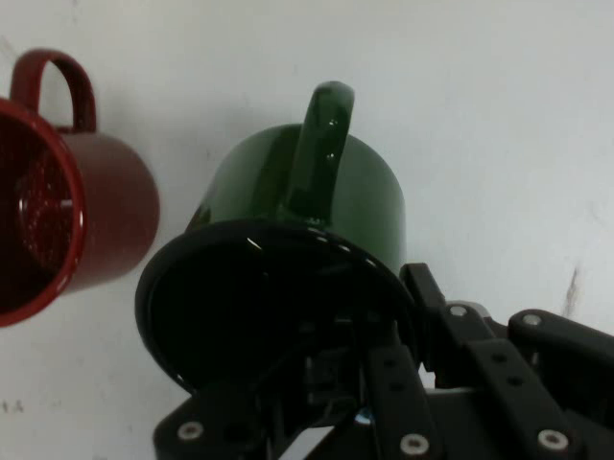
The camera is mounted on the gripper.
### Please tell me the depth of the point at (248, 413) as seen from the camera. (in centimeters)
11.5 centimeters.

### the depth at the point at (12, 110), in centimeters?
23.1 centimeters.

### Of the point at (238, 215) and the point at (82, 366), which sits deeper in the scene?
The point at (82, 366).

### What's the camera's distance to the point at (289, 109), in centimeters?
30.0 centimeters.

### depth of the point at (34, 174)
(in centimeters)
31.5 centimeters.

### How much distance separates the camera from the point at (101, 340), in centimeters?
32.2 centimeters.

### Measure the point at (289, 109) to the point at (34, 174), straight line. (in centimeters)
14.2 centimeters.

